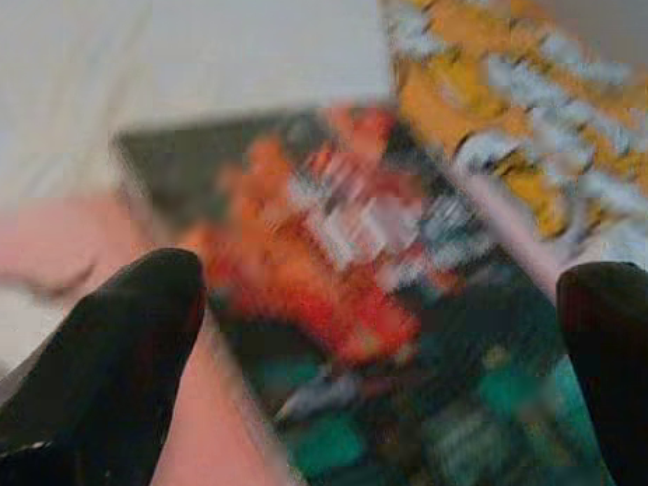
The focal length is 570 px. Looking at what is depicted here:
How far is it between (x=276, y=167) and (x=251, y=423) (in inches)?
3.94

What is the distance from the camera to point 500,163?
0.574 m

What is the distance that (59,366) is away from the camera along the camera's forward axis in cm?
6.4

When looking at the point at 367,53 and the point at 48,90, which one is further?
the point at 367,53

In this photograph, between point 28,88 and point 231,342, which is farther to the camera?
point 28,88

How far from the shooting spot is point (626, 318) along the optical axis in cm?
7.8

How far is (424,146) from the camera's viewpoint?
0.870 ft

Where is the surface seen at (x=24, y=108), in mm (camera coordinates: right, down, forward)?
(-202, -91, 379)

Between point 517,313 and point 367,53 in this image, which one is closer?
point 517,313

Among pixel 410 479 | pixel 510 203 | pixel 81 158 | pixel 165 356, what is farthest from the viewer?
pixel 510 203

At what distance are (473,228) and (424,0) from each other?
69.8 cm

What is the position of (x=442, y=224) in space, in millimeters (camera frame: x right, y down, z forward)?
(50, -8, 236)

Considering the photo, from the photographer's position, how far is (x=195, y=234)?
18.6 centimetres

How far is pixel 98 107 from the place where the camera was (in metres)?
0.408

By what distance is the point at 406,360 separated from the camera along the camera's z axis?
187 mm

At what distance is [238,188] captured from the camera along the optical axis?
0.672 ft

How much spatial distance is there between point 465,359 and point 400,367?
2.7 centimetres

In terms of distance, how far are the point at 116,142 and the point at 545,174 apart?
51.0cm

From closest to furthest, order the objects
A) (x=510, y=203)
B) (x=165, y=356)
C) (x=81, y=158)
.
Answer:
(x=165, y=356) < (x=81, y=158) < (x=510, y=203)

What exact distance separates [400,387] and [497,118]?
53.9cm

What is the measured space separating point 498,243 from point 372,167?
0.209ft

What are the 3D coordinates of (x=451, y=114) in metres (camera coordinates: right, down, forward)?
(0.139, -0.140, 0.607)

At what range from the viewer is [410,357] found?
18.8 cm
